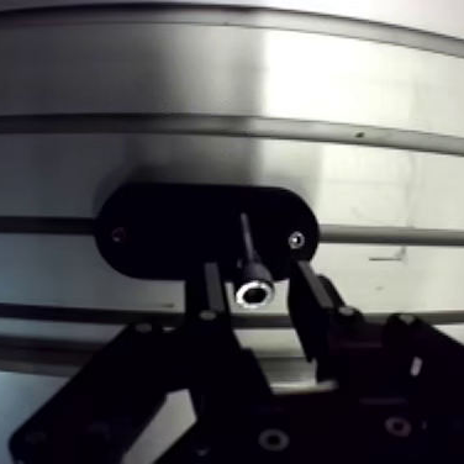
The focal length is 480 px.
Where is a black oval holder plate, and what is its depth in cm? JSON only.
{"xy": [167, 231], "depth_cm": 21.5}
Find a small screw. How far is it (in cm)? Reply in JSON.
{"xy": [296, 238], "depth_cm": 21.8}
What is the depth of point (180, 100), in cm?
20.3
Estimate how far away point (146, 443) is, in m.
0.265
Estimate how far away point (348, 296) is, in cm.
23.7
